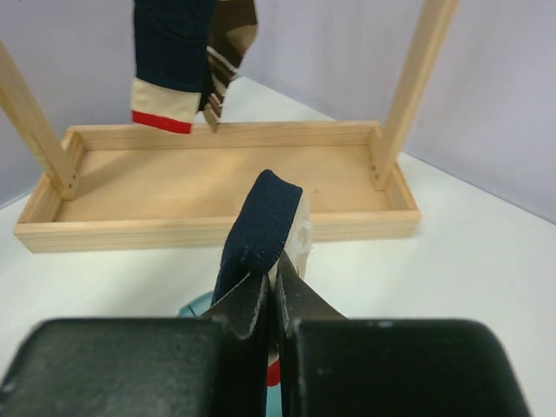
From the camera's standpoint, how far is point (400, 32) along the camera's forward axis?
0.56 meters

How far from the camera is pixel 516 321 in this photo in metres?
0.45

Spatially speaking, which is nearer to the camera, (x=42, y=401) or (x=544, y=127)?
(x=42, y=401)

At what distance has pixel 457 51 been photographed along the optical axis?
528mm

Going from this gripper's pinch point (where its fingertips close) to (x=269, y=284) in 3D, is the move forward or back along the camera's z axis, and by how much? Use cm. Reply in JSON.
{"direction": "back", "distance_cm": 4.2}

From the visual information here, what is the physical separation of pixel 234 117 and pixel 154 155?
19.1 cm

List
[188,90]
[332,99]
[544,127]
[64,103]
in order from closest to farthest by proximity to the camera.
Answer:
1. [188,90]
2. [544,127]
3. [64,103]
4. [332,99]

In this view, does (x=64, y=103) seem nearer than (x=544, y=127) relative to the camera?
No

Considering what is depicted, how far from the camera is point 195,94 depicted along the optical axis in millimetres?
396

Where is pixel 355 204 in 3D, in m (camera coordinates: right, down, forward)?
(0.131, -0.008, 0.562)

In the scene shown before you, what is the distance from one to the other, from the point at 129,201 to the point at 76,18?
1.026 feet

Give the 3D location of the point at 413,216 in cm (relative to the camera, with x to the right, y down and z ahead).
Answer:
(19.9, 1.1, 49.2)

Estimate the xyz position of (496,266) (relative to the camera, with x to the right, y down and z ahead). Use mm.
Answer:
(329, 85, 502)

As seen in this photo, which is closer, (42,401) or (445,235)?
(42,401)

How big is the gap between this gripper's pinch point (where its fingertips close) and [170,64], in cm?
29.2

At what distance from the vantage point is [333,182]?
1.957 feet

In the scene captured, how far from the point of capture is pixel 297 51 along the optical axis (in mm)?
710

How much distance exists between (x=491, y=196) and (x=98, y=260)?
0.65 metres

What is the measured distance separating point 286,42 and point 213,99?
0.915ft

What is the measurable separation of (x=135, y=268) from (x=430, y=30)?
1.593 feet

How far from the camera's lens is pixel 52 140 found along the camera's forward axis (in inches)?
19.35

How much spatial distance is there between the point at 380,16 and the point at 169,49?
396 millimetres

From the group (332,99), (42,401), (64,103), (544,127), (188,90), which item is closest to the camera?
(42,401)

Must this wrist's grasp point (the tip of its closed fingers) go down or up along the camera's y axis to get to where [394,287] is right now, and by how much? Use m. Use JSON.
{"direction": "down", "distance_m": 0.089}

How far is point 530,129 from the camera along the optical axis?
0.52 meters

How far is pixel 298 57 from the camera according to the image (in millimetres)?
719

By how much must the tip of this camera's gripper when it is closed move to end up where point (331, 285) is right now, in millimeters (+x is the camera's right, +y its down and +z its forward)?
(79, 85, 324)
